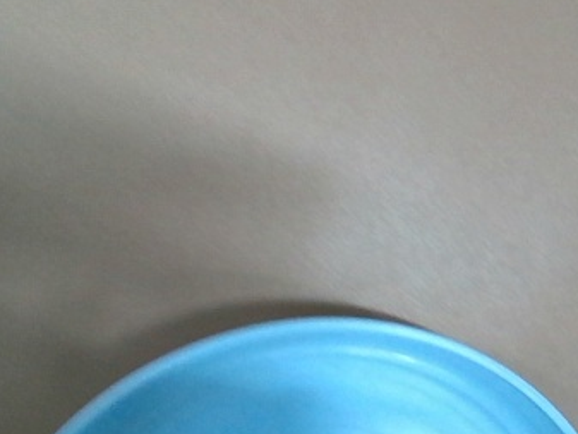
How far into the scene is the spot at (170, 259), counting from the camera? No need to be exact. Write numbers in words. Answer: Twenty centimetres.
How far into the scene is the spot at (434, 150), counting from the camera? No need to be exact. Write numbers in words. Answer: Twenty-one centimetres.
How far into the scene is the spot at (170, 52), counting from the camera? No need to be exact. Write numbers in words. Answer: Twenty centimetres.
